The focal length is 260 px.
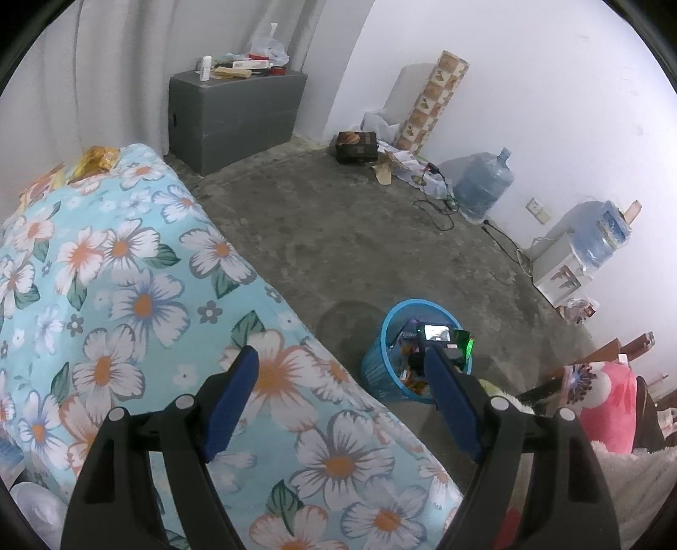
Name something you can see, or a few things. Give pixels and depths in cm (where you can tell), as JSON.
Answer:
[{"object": "dark box", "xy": [358, 146], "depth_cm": 116.4}, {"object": "floral blue cover", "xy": [127, 296], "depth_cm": 15.2}, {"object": "pink cushion", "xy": [609, 406]}, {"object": "blue mesh trash basket", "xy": [375, 372]}, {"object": "gold wrapper", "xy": [95, 159]}, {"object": "grey box", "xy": [233, 114], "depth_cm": 79.7}]

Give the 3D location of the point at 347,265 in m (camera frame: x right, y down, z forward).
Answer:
(0.029, -0.068, 0.880)

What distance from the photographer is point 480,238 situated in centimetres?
128.6

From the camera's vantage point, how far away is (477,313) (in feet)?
3.143

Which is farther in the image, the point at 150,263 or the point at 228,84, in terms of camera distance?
the point at 228,84

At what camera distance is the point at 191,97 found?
0.651 m

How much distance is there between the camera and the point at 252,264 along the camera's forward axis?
770 mm

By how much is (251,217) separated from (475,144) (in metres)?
1.313

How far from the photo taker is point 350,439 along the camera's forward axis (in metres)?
0.151

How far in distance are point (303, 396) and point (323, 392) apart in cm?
1.4

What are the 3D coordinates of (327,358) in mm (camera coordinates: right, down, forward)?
(-8, 53, 183)

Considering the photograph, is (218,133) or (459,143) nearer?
(218,133)

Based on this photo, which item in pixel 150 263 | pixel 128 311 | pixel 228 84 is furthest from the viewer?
pixel 228 84

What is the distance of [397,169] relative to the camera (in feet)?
4.211

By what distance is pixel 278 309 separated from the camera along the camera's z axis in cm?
19.3

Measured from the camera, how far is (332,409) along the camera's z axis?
160 millimetres

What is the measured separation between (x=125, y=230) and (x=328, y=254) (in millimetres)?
724

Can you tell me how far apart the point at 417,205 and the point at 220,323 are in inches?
48.96
